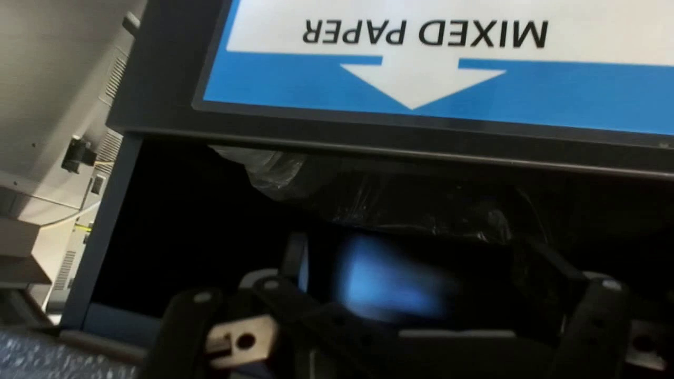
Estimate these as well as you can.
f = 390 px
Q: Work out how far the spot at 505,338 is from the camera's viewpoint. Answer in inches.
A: roughly 3.8 in
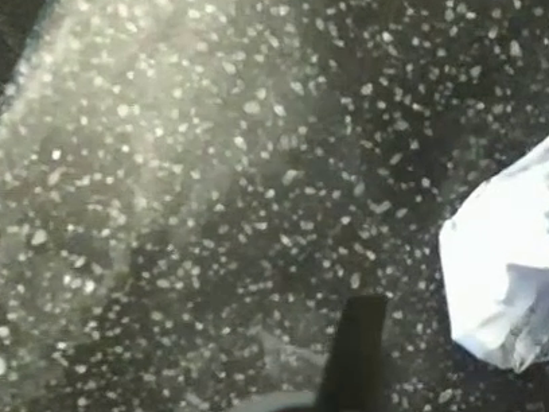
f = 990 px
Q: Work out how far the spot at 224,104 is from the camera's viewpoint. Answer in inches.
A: roughly 9.0 in
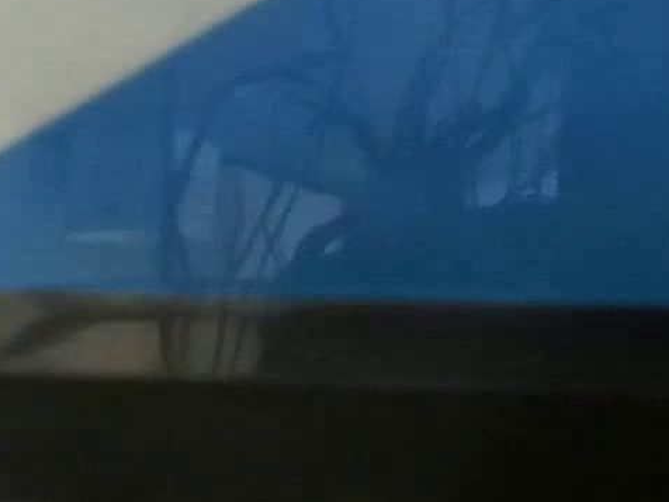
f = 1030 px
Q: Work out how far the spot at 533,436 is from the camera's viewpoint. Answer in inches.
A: roughly 3.6 in
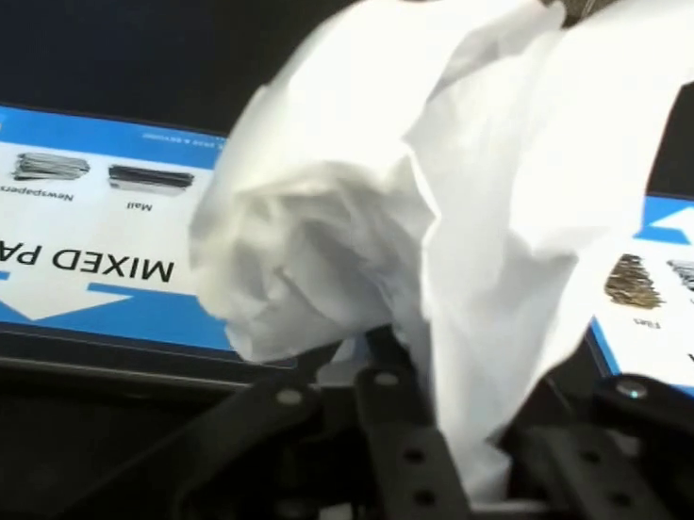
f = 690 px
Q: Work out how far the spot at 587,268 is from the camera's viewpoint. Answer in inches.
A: roughly 4.9 in
